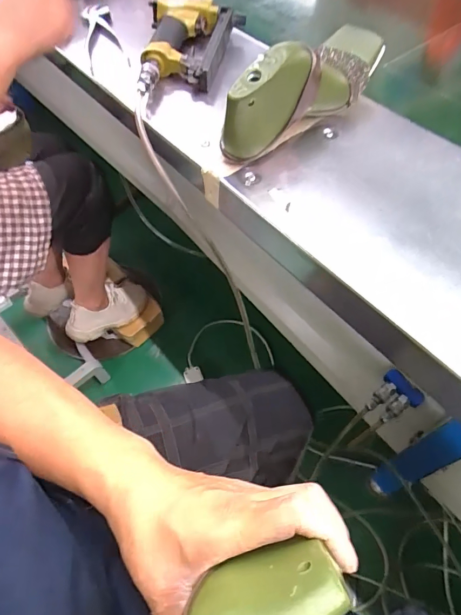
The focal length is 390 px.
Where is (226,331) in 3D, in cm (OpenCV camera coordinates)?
(-1.2, 6.7, 112.9)

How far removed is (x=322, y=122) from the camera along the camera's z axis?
48.9 centimetres

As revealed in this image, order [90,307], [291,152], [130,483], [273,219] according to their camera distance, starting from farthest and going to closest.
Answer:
[90,307] → [291,152] → [273,219] → [130,483]

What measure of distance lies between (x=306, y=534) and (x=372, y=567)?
83.5 cm

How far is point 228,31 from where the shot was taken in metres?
0.549

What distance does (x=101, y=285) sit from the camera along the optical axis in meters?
0.969

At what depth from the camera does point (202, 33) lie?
21.76 inches

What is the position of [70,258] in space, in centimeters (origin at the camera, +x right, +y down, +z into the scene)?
(-34.7, -10.7, 85.8)

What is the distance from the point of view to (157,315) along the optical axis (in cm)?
113.5

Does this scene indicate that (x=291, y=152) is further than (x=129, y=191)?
No

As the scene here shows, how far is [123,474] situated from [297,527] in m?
0.119

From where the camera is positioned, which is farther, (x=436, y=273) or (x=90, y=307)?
(x=90, y=307)

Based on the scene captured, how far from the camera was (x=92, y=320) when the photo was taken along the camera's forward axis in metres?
1.009

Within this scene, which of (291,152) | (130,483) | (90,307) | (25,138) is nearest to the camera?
(130,483)

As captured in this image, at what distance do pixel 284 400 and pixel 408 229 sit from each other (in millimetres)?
263

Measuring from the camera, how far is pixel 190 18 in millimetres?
596

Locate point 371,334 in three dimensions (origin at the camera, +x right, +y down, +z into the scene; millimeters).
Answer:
(132, 25, 368)

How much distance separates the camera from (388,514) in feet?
2.949

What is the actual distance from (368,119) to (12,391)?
49.5 cm

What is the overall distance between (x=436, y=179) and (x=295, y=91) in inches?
7.26

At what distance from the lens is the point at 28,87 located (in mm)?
1468
